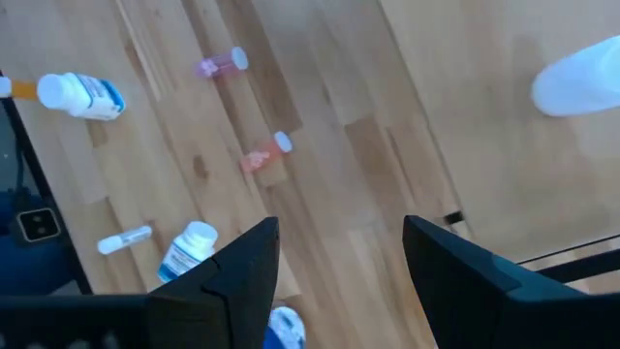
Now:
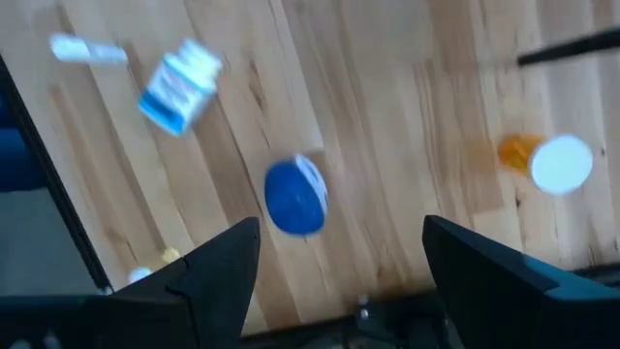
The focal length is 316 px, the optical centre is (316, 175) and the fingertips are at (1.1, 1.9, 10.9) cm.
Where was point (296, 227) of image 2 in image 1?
out of view
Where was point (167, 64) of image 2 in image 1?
[176, 245]
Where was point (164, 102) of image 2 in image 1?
[175, 272]
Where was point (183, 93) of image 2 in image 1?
[188, 265]
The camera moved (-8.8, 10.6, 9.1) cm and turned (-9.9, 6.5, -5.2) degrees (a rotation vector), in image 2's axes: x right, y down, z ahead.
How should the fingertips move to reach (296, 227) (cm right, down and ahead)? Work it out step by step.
Match in image 1: out of view, so can't triangulate
Depth by eye ≈ 26.4 cm
Right of the camera = (x - centre x) × depth / focal length = (296 - 316) × 26.4 / 316 = -1.7 cm
Down from the camera = (y - centre y) × depth / focal length = (227 - 175) × 26.4 / 316 = 4.3 cm
From the fingertips = (right, down, depth) - fingertips = (-1.7, 4.3, 26.4) - (1.1, 1.9, 10.9) = (-2.8, 2.4, 15.5) cm
Would closing now pinch that exact spot? no
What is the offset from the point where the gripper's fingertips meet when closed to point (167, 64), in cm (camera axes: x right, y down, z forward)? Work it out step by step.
Match in image 1: (176, 245)
Lens distortion: small
Without the rotation = (176, 245) rotated by (9.9, -6.5, 5.2) degrees = (130, 177)
Disparity in y = 177 - 64 = 113 px
Pixels from centre = 177 - 175 = 2 px
Depth = (focal length × move down - pixels from centre × move ahead) / disparity = (316 × 10.6 - 2 × 9.1) / 113 = (3349.6 - 18.2) / 113 = 3331.4 / 113 = 29.5 cm
Right of the camera ≈ -14.2 cm
Down from the camera ≈ -10.5 cm
From the fingertips = (right, down, depth) - fingertips = (-14.2, -10.5, 29.5) - (1.1, 1.9, 10.9) = (-15.3, -12.4, 18.6) cm
Would closing now pinch that exact spot? no
